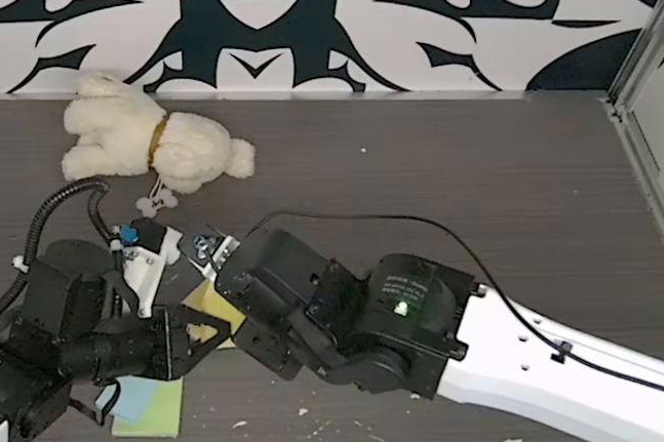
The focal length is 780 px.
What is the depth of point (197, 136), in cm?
104.3
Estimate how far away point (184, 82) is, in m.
1.264
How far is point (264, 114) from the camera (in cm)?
121.8
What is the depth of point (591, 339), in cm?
47.3
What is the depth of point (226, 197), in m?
1.111
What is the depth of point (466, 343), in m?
0.471
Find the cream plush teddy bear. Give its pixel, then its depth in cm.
(112, 126), 105.3 cm
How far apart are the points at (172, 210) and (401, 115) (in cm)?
41.5
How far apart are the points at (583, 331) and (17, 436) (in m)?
0.399
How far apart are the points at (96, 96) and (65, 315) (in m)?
0.510
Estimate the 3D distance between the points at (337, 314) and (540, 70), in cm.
86.4
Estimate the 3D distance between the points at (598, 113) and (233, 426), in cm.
77.5
